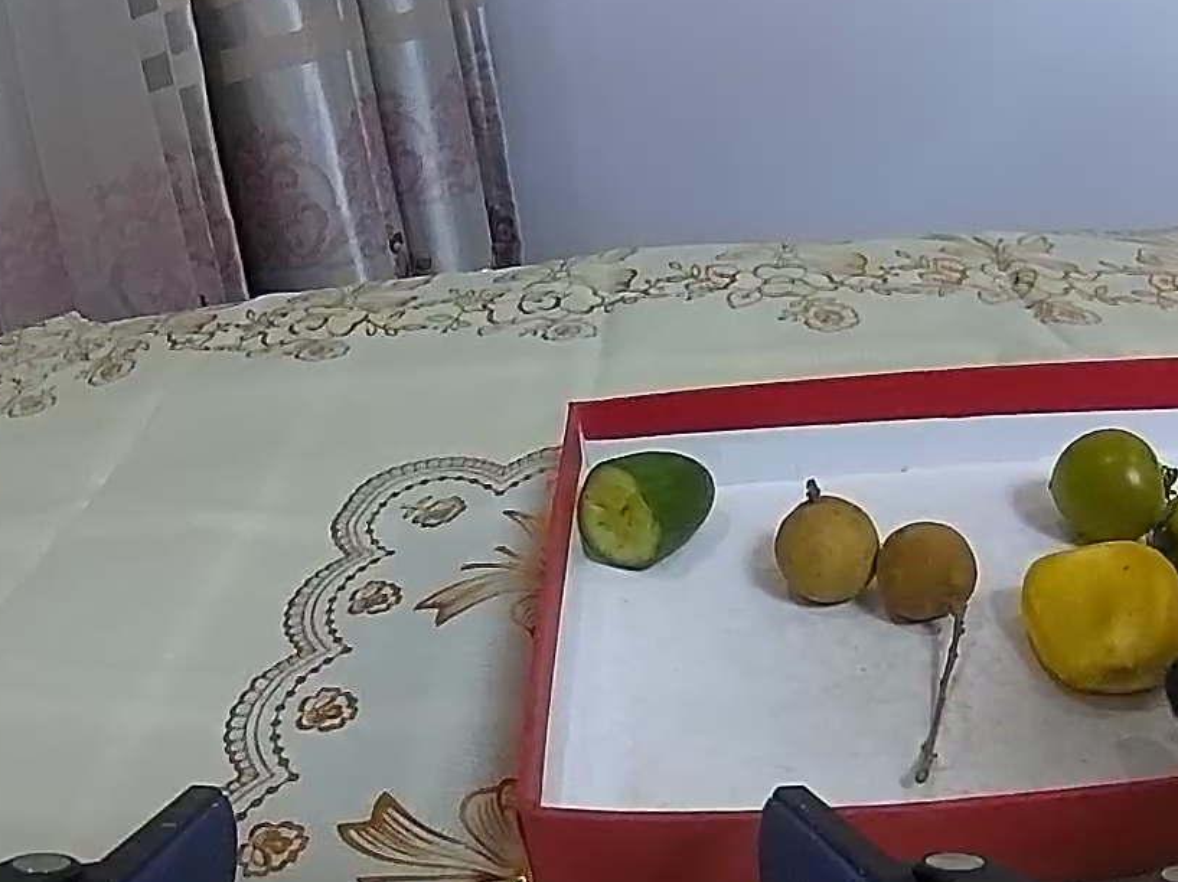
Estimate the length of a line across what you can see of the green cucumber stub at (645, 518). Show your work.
Physical span ≈ 3.4 cm
Edge pixels: (645, 451), (645, 567)
Apparent span = 567 - 451 = 116 px
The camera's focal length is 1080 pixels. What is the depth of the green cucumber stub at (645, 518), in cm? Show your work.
Distance from the camera = focal length * physical span / apparent span = 1080 * 3.4 / 116 = 31.7 cm
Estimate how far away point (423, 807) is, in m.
0.255
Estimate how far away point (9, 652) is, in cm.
33.9
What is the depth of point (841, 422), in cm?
34.7
